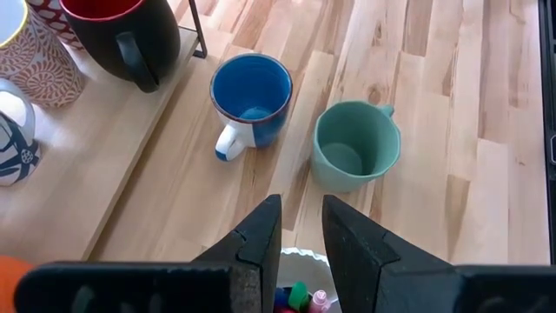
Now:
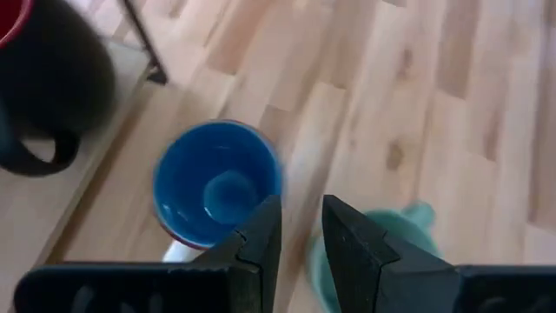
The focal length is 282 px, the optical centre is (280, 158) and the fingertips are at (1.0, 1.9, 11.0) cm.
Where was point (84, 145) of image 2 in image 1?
[161, 85]
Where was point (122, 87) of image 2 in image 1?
[181, 53]
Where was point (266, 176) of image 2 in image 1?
[283, 104]
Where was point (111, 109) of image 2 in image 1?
[175, 67]
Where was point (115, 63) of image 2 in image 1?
[180, 35]
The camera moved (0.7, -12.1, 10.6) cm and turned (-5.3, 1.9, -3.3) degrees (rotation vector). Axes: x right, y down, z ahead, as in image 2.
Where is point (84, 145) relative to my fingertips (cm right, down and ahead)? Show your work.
Match in image 1: (161, 85)
Lens distortion: small
With the camera's turn undone = (161, 85) rotated by (5.3, -1.9, 3.3) degrees = (151, 48)
Shift in y = 48 − 145 = -97 px
Pixels from centre = 48 − 158 = -110 px
Depth = (focal length × move down − pixels from centre × move ahead) / shift = (282 × (-12.1) − (-110) × 10.6) / (-97) = (-3412.2 − (-1166)) / (-97) = -2246.2 / (-97) = 23.2 cm
Right of the camera = (x − centre x) × depth / focal length = (84 − 280) × 23.2 / 282 = -16.1 cm
Down from the camera = (y − centre y) × depth / focal length = (145 − 158) × 23.2 / 282 = -1.1 cm
From the fingertips = (right, down, depth) − fingertips = (-16.1, -1.1, 23.2) − (1.0, 1.9, 11.0) = (-17.1, -3.0, 12.2) cm
Is that point where the fingertips would close? no
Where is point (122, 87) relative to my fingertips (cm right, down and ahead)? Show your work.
Match in image 1: (181, 53)
Lens distortion: small
With the camera's turn undone = (181, 53) rotated by (5.3, -1.9, 3.3) degrees = (173, 14)
Shift in y = 14 − 87 = -73 px
Pixels from centre = 14 − 158 = -144 px
Depth = (focal length × move down − pixels from centre × move ahead) / shift = (282 × (-12.1) − (-144) × 10.6) / (-73) = (-3412.2 − (-1526.4)) / (-73) = -1885.8 / (-73) = 25.8 cm
Right of the camera = (x − centre x) × depth / focal length = (122 − 280) × 25.8 / 282 = -14.5 cm
Down from the camera = (y − centre y) × depth / focal length = (87 − 158) × 25.8 / 282 = -6.5 cm
From the fingertips = (right, down, depth) − fingertips = (-14.5, -6.5, 25.8) − (1.0, 1.9, 11.0) = (-15.5, -8.4, 14.8) cm
Is that point where the fingertips would close? no
